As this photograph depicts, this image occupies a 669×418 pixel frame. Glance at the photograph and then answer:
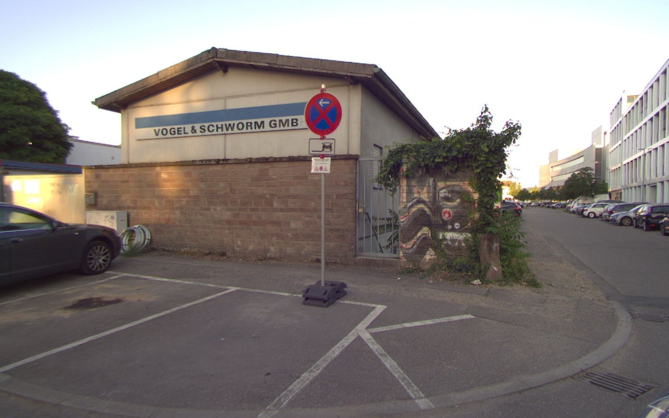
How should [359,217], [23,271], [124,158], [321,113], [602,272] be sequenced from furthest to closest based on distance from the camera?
[124,158] → [602,272] → [359,217] → [23,271] → [321,113]

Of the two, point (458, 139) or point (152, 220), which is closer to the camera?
point (458, 139)

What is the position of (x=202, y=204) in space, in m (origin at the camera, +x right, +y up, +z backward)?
(-3.21, 0.11, -9.73)

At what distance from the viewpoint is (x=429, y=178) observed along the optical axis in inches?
301

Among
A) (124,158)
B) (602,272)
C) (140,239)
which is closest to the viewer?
(602,272)

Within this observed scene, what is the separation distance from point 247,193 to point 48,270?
3.95 meters

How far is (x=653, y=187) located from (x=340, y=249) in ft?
160

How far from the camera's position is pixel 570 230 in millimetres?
19833

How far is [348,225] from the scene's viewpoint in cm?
828

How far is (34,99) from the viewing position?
18.7 metres

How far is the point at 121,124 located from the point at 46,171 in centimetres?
562

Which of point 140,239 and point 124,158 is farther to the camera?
point 124,158

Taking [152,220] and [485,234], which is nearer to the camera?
[485,234]

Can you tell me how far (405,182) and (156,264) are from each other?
5407 millimetres

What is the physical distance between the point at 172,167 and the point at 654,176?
50.8 meters

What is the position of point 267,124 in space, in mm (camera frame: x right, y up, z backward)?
(-1561, 1912, -9371)

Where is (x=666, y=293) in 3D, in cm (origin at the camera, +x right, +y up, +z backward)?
(596, -145, -705)

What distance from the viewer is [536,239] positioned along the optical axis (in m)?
15.4

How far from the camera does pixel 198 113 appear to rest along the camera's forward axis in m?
10.1

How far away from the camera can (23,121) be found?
57.9 feet

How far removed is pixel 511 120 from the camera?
255 inches

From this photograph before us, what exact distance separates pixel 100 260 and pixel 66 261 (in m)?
0.77

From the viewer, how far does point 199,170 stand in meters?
9.77
